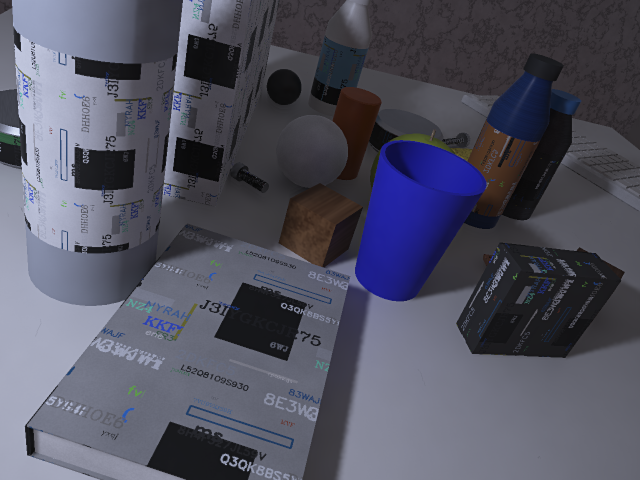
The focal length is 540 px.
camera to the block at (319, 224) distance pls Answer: 15.6 inches
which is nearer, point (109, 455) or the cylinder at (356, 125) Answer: Point (109, 455)
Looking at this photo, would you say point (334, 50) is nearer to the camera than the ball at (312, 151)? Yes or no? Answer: No
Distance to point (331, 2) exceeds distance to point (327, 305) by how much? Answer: 93.6 inches
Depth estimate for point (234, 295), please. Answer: 13.0 inches
